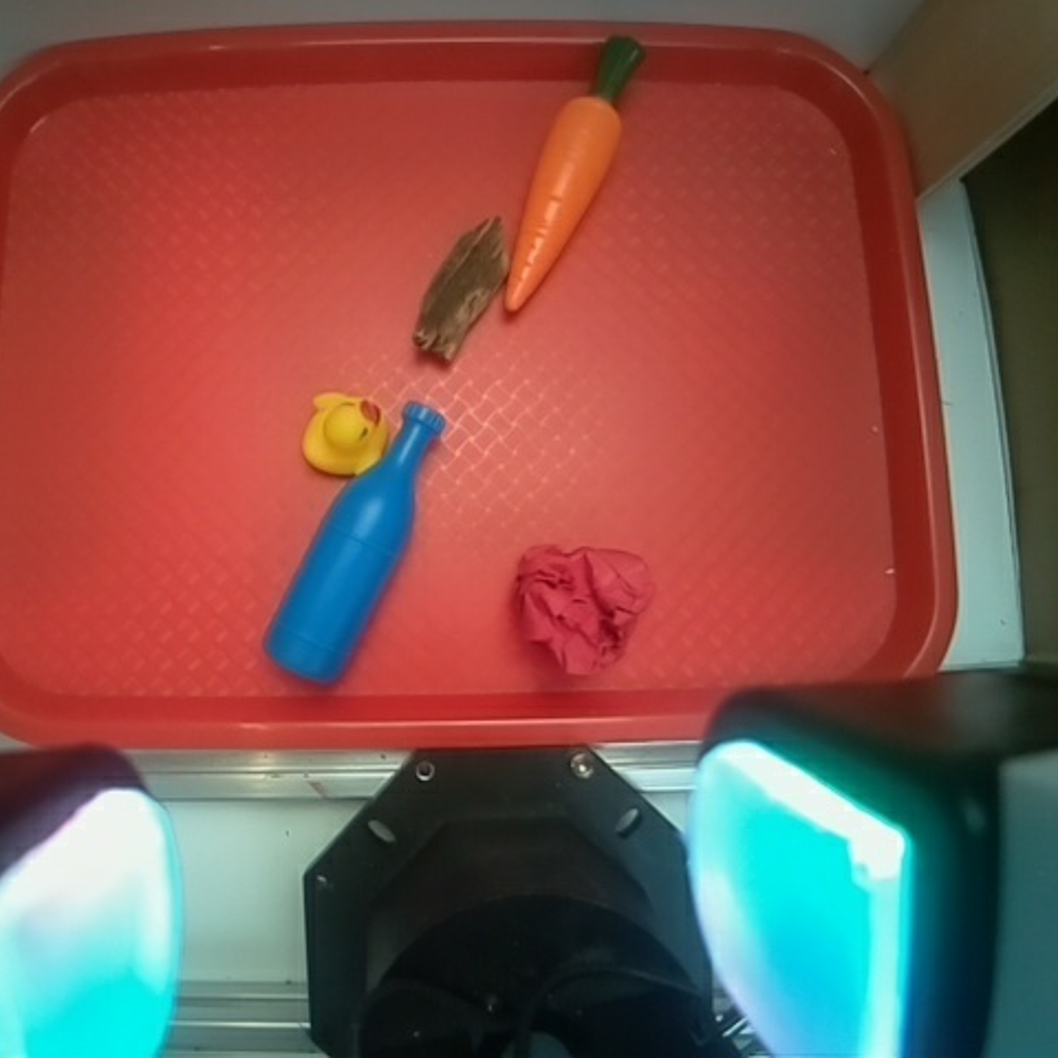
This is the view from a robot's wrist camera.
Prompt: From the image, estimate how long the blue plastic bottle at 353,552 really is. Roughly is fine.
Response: 109 mm

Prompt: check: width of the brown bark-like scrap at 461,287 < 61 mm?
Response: Yep

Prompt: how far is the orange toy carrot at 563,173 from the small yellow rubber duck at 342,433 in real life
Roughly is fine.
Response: 142 mm

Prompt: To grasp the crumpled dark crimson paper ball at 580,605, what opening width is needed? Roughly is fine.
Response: 40 mm

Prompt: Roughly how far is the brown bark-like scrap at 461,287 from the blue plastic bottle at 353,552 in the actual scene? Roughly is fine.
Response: 115 mm

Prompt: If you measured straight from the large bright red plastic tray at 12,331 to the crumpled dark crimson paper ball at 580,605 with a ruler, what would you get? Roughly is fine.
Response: 258 mm

